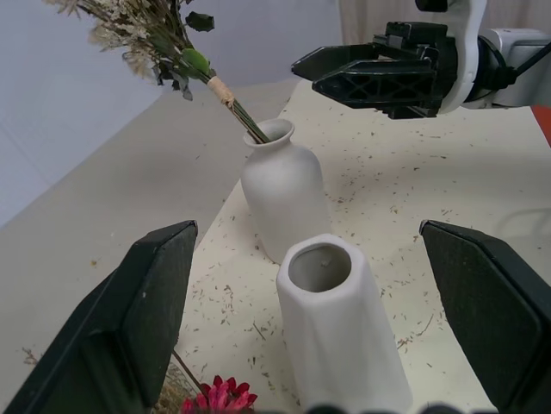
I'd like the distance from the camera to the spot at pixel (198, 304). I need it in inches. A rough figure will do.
13 in
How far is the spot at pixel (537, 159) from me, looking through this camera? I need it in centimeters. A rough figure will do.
37 cm
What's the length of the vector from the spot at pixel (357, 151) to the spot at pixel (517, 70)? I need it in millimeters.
236 mm
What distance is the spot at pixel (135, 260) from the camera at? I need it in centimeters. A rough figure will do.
7 cm
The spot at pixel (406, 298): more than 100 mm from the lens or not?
yes
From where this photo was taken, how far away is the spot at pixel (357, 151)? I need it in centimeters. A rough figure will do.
47 cm
